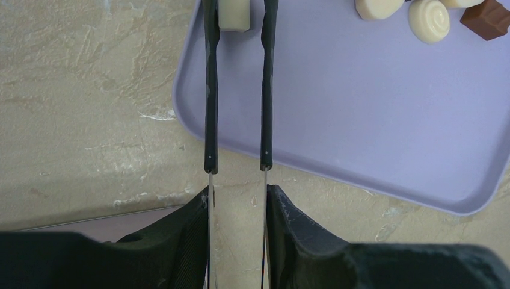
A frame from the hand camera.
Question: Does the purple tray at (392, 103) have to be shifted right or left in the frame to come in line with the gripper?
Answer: left

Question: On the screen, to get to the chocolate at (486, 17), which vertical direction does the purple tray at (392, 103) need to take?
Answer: up

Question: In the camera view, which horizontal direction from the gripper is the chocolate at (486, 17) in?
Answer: right

